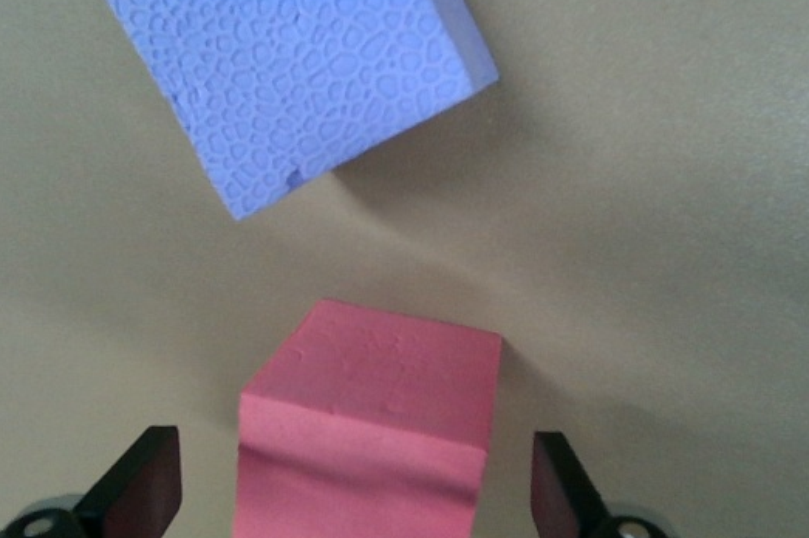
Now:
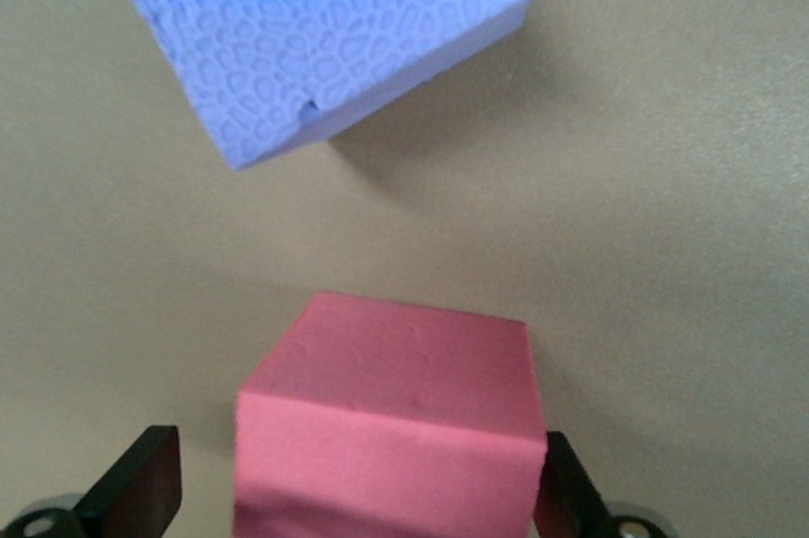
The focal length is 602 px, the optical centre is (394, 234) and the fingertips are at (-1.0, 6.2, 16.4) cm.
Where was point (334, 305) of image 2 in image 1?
[332, 313]
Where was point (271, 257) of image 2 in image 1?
[282, 267]
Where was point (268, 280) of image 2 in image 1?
[279, 286]
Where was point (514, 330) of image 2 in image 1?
[488, 341]
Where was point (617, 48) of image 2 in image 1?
[586, 98]
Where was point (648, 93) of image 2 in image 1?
[614, 139]
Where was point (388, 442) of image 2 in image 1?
[359, 441]
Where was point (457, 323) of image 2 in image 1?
[437, 333]
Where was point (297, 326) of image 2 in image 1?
[297, 333]
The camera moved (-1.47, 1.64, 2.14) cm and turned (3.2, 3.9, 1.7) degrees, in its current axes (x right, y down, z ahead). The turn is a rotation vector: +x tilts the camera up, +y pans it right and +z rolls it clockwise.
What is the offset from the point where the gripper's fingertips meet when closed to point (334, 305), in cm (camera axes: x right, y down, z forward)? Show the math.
In image 1: (332, 313)
Lens distortion: small
Corrected for the turn = (332, 313) rotated by (-3.2, -3.9, -1.7) degrees = (292, 351)
Disparity in y = 351 − 305 = 46 px
Pixels from centre = 351 − 234 = 117 px
Depth = (focal length × move down − pixels from centre × move ahead) / disparity = (602 × 1.64 − 117 × 2.14) / 46 = (987.28 − 250.38) / 46 = 736.9 / 46 = 16.0 cm
Right of the camera = (x − centre x) × depth / focal length = (334 − 394) × 16.0 / 602 = -1.6 cm
Down from the camera = (y − centre y) × depth / focal length = (305 − 234) × 16.0 / 602 = 1.9 cm
Offset = (right, down, depth) − fingertips = (-1.6, 1.9, 16.0) − (-1.0, 6.2, 16.4) = (-0.6, -4.3, -0.4) cm
Between the fingers? no
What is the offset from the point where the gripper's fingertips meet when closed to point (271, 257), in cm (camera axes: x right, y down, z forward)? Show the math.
In image 1: (282, 267)
Lens distortion: small
Corrected for the turn = (282, 267) rotated by (-3.2, -3.9, -1.7) degrees = (240, 306)
Disparity in y = 306 − 257 = 49 px
Pixels from centre = 306 − 234 = 72 px
Depth = (focal length × move down − pixels from centre × move ahead) / disparity = (602 × 1.64 − 72 × 2.14) / 49 = (987.28 − 154.08) / 49 = 833.2 / 49 = 17.0 cm
Right of the camera = (x − centre x) × depth / focal length = (271 − 394) × 17.0 / 602 = -3.5 cm
Down from the camera = (y − centre y) × depth / focal length = (257 − 234) × 17.0 / 602 = 0.6 cm
Offset = (right, down, depth) − fingertips = (-3.5, 0.6, 17.0) − (-1.0, 6.2, 16.4) = (-2.5, -5.6, 0.6) cm
Between the fingers? no
